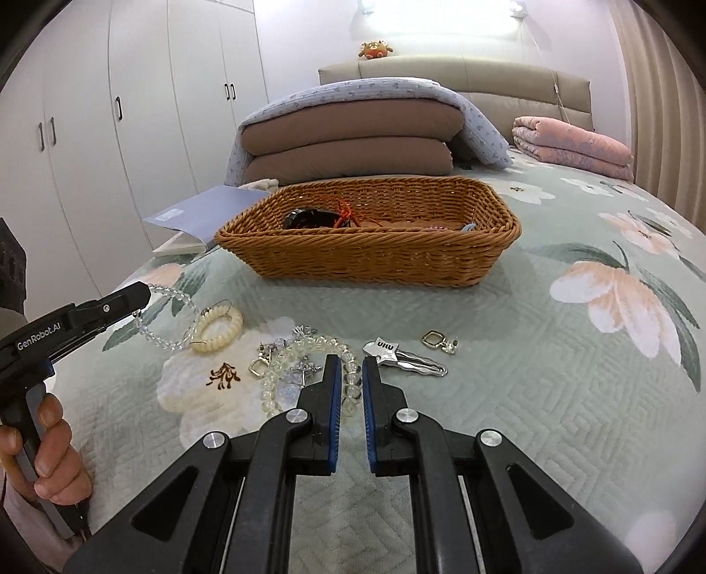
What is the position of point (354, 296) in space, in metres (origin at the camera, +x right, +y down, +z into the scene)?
(0.003, 0.002, 0.238)

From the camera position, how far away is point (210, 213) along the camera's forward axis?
452mm

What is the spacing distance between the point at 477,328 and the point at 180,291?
334 millimetres

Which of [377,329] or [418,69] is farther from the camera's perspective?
[418,69]

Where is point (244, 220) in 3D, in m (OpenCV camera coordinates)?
(-0.123, -0.085, 0.286)

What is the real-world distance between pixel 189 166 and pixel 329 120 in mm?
999

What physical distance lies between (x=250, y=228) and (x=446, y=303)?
229mm

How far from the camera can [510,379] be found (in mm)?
144

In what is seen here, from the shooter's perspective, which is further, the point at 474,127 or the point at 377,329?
the point at 474,127

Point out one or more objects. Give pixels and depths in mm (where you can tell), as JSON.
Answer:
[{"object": "small earring", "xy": [435, 341], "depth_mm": 182}, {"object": "pale bead bracelet", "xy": [309, 349]}, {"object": "cream coil hair tie", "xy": [219, 329]}, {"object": "silver star hair clip", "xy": [404, 358], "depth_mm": 171}, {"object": "pink blanket", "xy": [574, 146]}, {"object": "wicker basket", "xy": [371, 256], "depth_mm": 224}]

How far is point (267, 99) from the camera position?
1.67 meters

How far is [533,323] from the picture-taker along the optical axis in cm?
17.7

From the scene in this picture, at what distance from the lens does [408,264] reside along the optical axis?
0.22 m

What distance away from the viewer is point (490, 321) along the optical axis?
0.621 ft

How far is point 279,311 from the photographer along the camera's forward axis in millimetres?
236

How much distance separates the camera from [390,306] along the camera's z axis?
0.22 meters

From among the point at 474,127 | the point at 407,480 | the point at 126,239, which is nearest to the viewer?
the point at 407,480

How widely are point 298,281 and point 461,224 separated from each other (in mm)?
208
